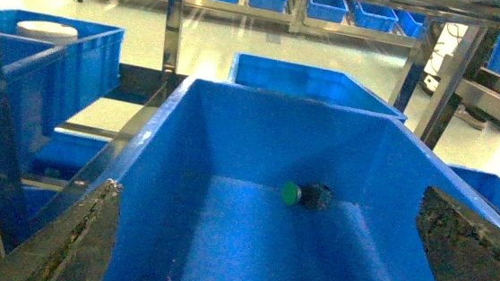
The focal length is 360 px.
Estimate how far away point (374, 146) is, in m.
0.596
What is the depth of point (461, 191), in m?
0.383
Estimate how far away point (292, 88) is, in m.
1.038
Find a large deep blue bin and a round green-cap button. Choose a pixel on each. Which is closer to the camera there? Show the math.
Large deep blue bin: at (210, 246), depth ≈ 48.4 cm
Round green-cap button: at (292, 191), depth ≈ 59.0 cm
Comparison: 48.4 < 59.0
Answer: large deep blue bin
